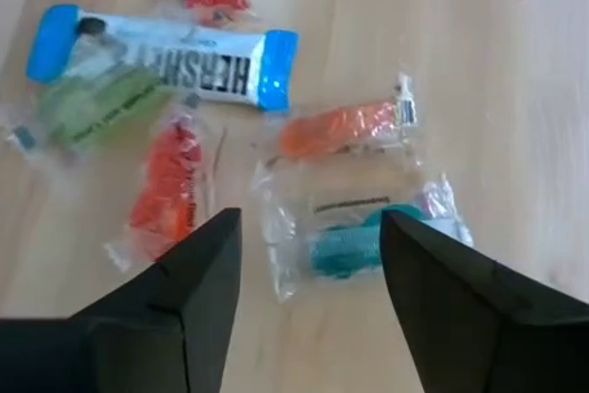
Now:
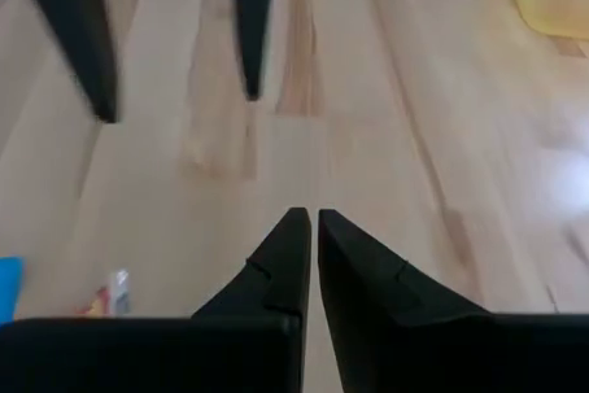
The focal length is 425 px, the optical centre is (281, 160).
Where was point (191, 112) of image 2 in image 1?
out of view
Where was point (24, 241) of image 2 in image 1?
[288, 18]
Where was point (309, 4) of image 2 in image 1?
out of view
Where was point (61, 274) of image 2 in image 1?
[331, 58]
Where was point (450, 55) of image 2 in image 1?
out of view
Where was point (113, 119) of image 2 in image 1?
moved
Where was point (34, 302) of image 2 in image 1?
[308, 82]
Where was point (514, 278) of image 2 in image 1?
out of view
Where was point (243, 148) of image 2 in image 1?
out of view
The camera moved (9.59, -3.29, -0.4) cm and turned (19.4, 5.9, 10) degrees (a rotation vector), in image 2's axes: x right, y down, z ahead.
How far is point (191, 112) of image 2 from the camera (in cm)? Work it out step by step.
Match in image 1: out of view, so can't triangulate
Estimated depth ~ 25.1 cm
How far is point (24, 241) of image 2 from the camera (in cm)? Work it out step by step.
Match in image 1: (288, 18)
Lens distortion: small
With the camera's turn undone = (288, 18) rotated by (-19.4, -5.9, -10) degrees = (233, 171)
Shift in x = 233 - 24 = 209 px
Pixels from centre = 233 - 281 = -48 px
Depth = (focal length * move right - pixels from centre * move ahead) / shift = (425 * 9.59 - (-48) * (-0.4)) / 209 = (4075.75 - 19.2) / 209 = 4056.55 / 209 = 19.4 cm
